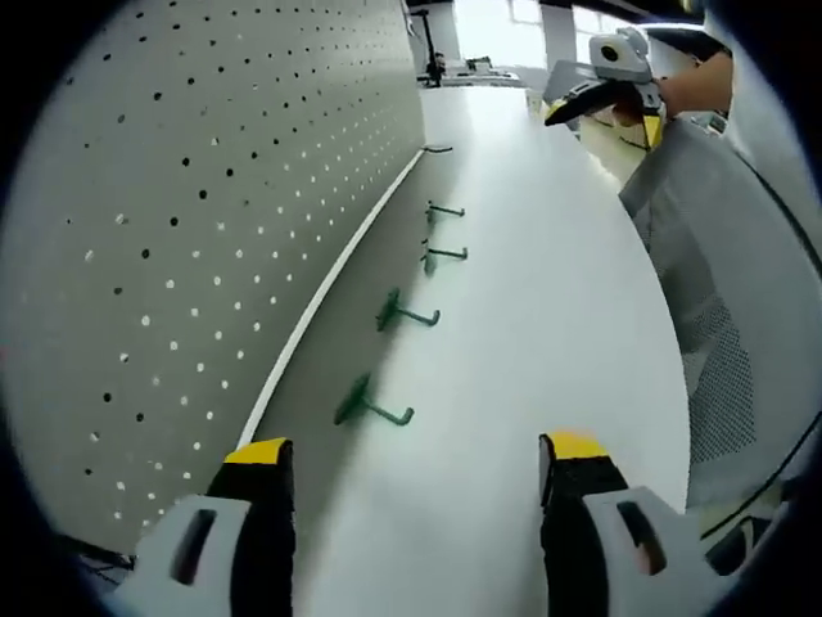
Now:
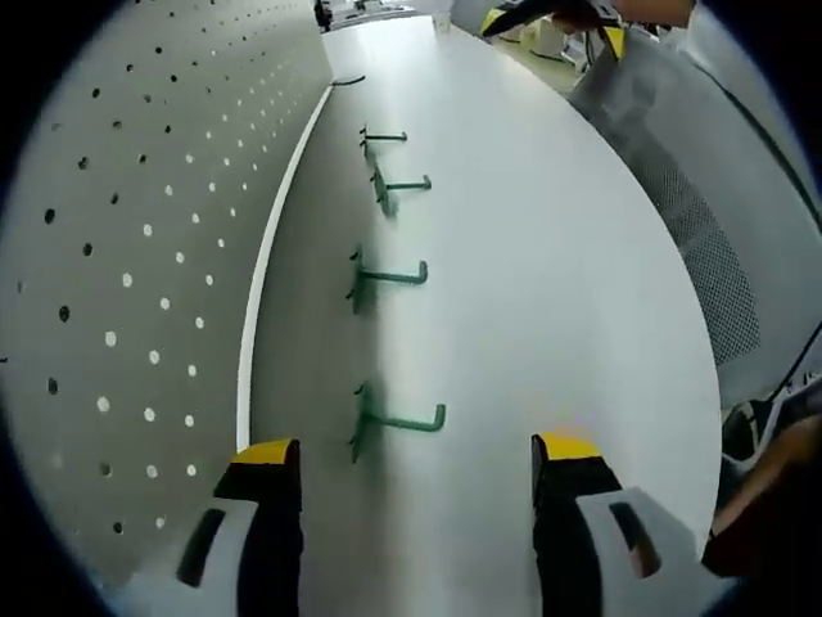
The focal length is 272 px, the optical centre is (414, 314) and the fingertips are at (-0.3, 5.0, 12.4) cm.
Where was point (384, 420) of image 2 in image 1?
[370, 405]
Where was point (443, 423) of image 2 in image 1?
[408, 422]
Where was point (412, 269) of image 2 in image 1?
[429, 314]
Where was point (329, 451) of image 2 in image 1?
[319, 412]
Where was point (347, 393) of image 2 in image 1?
[350, 378]
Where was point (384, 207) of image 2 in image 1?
[426, 265]
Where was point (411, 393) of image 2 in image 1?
[395, 394]
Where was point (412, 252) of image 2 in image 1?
[434, 302]
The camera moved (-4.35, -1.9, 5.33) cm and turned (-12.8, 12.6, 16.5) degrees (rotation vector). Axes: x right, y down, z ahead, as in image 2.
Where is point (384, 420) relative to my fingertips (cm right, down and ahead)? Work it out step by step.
Same point in image 1: (370, 405)
Lens distortion: small
Without the rotation = (370, 405) rotated by (12.8, -12.6, -16.5) degrees = (330, 362)
Disparity in y = 362 - 420 = -58 px
Pixels from centre = 362 - 314 = 48 px
Depth = (focal length * move down - pixels from centre * move ahead) / disparity = (272 * (-1.9) - 48 * 5.33) / (-58) = (-516.8 - 255.84) / (-58) = -772.64 / (-58) = 13.3 cm
Right of the camera ~ -1.6 cm
Down from the camera ~ 5.5 cm
From the fingertips = (right, down, depth) - fingertips = (-1.6, 5.5, 13.3) - (-0.3, 5.0, 12.4) = (-1.3, 0.5, 0.9) cm
Is that point where the fingertips would close? maybe
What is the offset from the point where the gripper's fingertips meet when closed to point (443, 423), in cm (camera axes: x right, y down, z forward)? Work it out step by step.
Same point in image 1: (408, 422)
Lens distortion: small
Without the rotation = (408, 422) rotated by (12.8, -12.6, -16.5) degrees = (371, 364)
Disparity in x = 371 - 443 = -72 px
Pixels from centre = 371 - 414 = -43 px
Depth = (focal length * move right - pixels from centre * move ahead) / disparity = (272 * (-4.35) - (-43) * 5.33) / (-72) = (-1183.2 - (-229.19)) / (-72) = -954.01 / (-72) = 13.3 cm
Right of the camera ~ 1.5 cm
Down from the camera ~ 5.6 cm
From the fingertips = (right, down, depth) - fingertips = (1.5, 5.6, 13.3) - (-0.3, 5.0, 12.4) = (1.8, 0.6, 0.9) cm
Is that point where the fingertips would close? maybe
